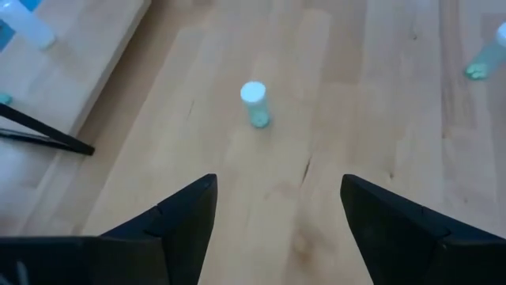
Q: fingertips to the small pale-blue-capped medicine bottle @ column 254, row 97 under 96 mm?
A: No.
